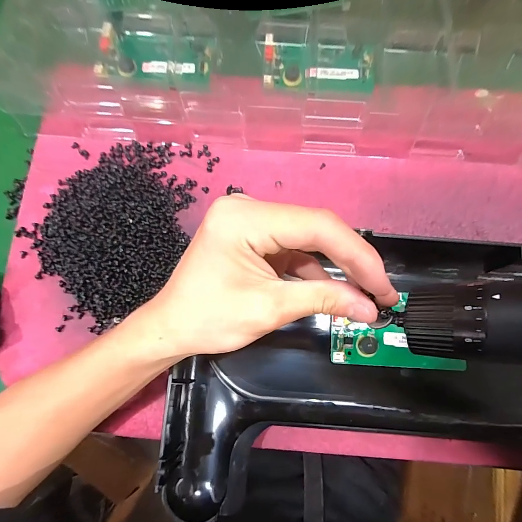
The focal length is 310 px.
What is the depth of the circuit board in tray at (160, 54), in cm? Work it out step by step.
Edges: (99, 47), (210, 66)
True size ~ 10.5 cm
Size in the image = sqrt((210 - 99)**2 + (66 - 47)**2) = 113 px
Distance from the camera = focal length * true size / size in the image = 310 * 10.5 / 113 = 28.8 cm
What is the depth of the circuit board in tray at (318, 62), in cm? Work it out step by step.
Edges: (262, 60), (373, 68)
True size ~ 10.6 cm
Size in the image = sqrt((373 - 262)**2 + (68 - 60)**2) = 111 px
Distance from the camera = focal length * true size / size in the image = 310 * 10.6 / 111 = 29.6 cm
